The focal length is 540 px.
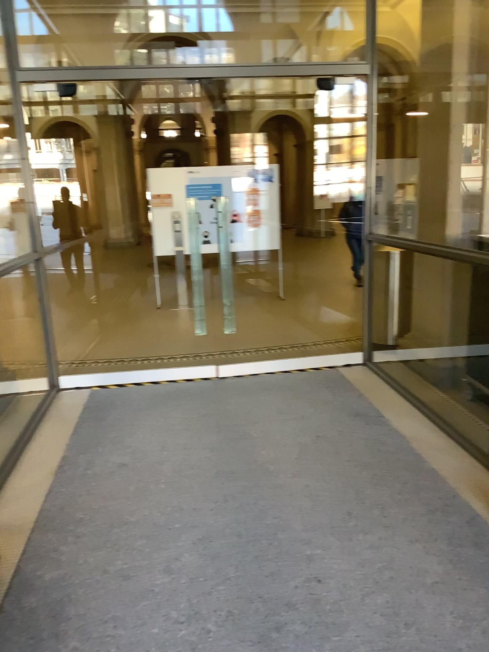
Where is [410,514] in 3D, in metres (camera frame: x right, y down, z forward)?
(0.79, 0.93, 2.56)

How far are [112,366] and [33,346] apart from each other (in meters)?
0.87

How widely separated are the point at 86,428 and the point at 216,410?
909 mm

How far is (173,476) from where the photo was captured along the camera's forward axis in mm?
3012

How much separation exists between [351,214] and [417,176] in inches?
28.1

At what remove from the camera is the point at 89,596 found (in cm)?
213

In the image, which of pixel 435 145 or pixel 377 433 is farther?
pixel 435 145

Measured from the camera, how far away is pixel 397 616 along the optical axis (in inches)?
77.3

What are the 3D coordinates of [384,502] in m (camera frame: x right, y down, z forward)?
(0.70, 0.91, 2.68)

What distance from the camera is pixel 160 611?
2045 millimetres

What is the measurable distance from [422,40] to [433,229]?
4.61 ft

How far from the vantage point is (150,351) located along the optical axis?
16.1ft

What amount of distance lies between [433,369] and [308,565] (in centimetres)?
257

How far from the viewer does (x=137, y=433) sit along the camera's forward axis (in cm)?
357

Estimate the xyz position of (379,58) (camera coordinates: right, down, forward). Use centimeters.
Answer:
(110, -209, 435)

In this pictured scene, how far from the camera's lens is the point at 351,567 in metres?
2.22

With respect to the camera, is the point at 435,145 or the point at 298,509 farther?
the point at 435,145

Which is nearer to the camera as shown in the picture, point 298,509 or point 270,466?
point 298,509

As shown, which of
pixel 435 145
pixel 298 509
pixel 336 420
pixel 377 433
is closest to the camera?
pixel 298 509

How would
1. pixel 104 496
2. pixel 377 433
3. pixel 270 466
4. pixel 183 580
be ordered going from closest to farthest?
pixel 183 580
pixel 104 496
pixel 270 466
pixel 377 433

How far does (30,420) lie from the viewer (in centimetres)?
385

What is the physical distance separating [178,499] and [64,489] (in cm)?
65

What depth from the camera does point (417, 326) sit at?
14.5 ft
